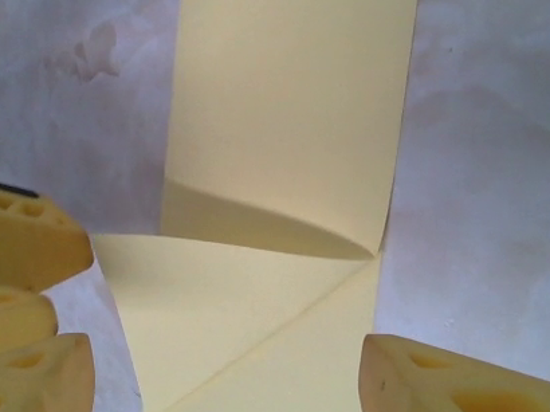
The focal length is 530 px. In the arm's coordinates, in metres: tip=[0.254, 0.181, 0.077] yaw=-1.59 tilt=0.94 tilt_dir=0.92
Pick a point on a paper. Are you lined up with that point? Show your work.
Paper: at (246, 303)
Going straight down, the gripper lands at: (415, 302)
Error right in the picture ≈ -0.058 m
Error up in the picture ≈ -0.008 m
Picture right, in the arm's axes = (cos(yaw), sin(yaw)) = (cos(-1.59), sin(-1.59)) = (-0.019, -1.000)
Picture up, in the arm's axes = (-sin(yaw), cos(yaw)) = (1.000, -0.019)
Move = error right * picture right + error up * picture up = -0.058 * (-0.019, -1.000) + (-0.008) * (1.000, -0.019) = (-0.007, 0.058) m
Target = tip + move = (0.254, 0.181) + (-0.007, 0.058) = (0.247, 0.239) m
Distance to move = sqrt((-0.007)^2 + 0.058^2) = 0.058 m
Lined up (within 0.02 m)? 0.058 >= 0.02, so no
